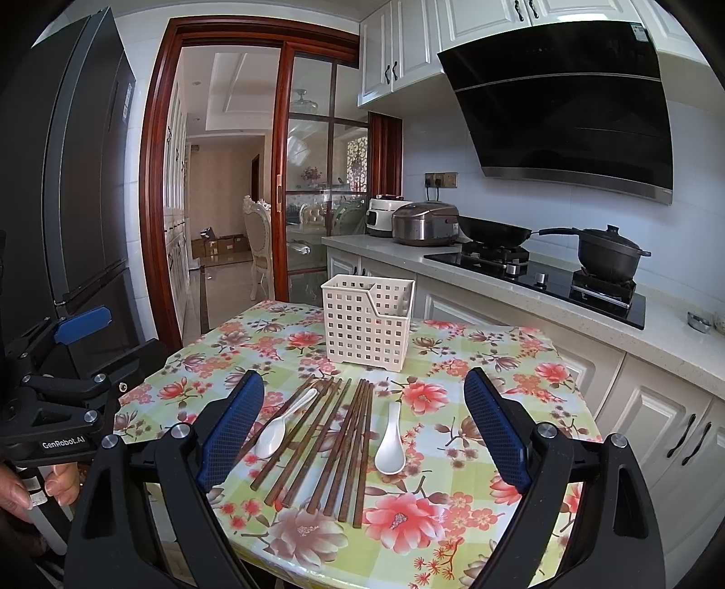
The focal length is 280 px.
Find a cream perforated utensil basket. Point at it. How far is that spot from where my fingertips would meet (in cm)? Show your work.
Where the fingertips would meet: at (367, 376), depth ≈ 12.9 cm
Cream perforated utensil basket: at (368, 311), depth ≈ 46.1 cm
Ahead = object depth - fingertip depth = 46.1 - 12.9 = 33.2 cm
Right of the fingertips ≈ 0.5 cm
Down from the fingertips ≈ -1.6 cm
Total distance = sqrt(ahead^2 + right^2 + down^2) = sqrt(33.2^2 + 0.5^2 + (-1.6)^2) = 33.2 cm
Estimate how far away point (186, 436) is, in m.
0.068
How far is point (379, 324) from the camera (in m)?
0.462
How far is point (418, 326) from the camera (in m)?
0.667
